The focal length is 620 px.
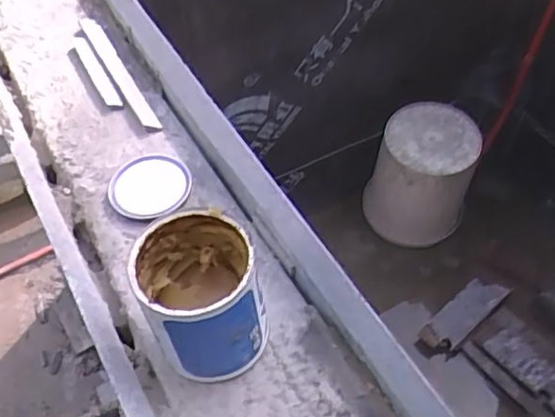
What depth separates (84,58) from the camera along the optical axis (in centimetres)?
82.4

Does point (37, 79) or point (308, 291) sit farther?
point (37, 79)

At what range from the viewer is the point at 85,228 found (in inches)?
26.23

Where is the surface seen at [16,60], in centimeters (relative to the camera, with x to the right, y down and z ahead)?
(-35.9, -20.4, 84.4)

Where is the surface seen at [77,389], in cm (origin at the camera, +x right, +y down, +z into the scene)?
(-57.2, 51.5, 172.2)

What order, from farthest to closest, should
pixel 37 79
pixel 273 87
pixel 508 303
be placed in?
pixel 508 303, pixel 273 87, pixel 37 79

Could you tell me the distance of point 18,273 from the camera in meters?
1.930

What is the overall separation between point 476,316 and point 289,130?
0.757 metres

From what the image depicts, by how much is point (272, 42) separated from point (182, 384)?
1.126 m

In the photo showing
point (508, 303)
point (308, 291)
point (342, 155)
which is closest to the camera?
point (308, 291)

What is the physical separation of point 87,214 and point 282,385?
0.950 ft

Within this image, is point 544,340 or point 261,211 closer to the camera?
point 261,211

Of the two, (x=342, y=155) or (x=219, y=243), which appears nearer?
(x=219, y=243)

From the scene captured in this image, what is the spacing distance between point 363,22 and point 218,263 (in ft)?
4.093

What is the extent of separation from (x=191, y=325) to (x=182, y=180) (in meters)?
0.261

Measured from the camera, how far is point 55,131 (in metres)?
0.748

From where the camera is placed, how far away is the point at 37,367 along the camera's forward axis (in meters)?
1.767

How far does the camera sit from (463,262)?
2.006 metres

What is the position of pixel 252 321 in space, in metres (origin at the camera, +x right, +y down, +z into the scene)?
(-0.020, 0.093, 0.500)

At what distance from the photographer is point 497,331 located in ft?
5.783

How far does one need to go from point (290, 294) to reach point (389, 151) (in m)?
1.235

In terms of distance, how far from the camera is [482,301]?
1810mm

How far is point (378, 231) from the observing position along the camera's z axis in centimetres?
203.9
